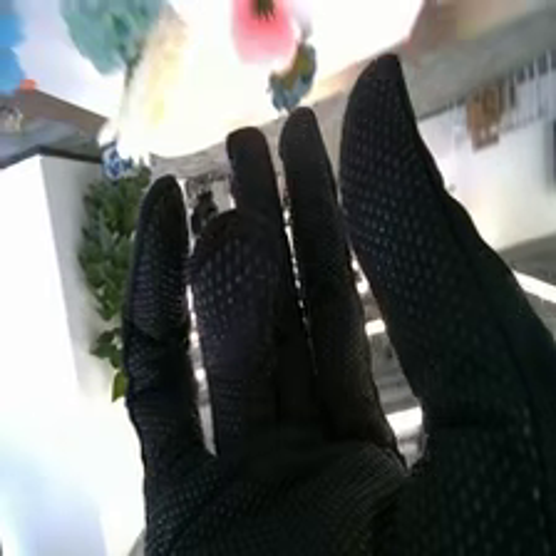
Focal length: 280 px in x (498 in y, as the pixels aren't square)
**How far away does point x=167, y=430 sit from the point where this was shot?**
Approximately 10.0 centimeters.

